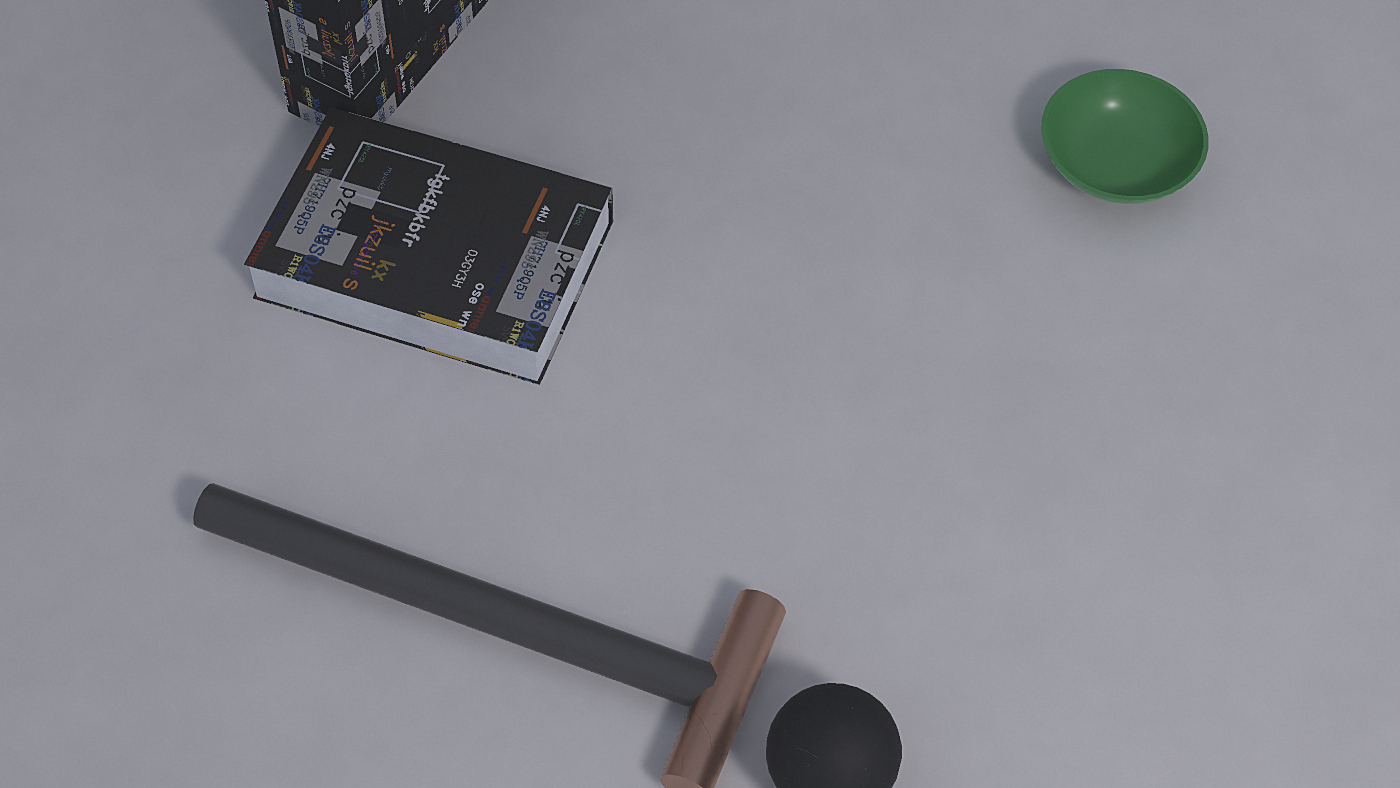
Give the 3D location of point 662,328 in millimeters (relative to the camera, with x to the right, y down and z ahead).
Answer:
(-21, -37, 1289)

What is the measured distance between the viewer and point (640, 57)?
1.394 m

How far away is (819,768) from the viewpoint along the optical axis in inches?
42.75

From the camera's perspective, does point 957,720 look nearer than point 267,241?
Yes

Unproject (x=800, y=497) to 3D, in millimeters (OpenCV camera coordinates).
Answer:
(54, 56, 1232)

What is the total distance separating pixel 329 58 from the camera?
4.241 feet

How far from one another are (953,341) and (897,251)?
6.9 centimetres

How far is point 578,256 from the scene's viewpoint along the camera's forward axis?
127.2 centimetres

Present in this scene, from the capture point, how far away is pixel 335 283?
1259 mm

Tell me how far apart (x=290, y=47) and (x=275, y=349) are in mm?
177

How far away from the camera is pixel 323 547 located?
3.878 feet

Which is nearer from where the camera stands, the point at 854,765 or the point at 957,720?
the point at 854,765

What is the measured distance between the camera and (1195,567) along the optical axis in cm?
121.4

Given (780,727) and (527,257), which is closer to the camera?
(780,727)

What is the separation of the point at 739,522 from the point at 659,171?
0.790ft

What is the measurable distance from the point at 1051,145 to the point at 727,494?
0.298 meters

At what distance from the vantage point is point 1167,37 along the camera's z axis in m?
1.411
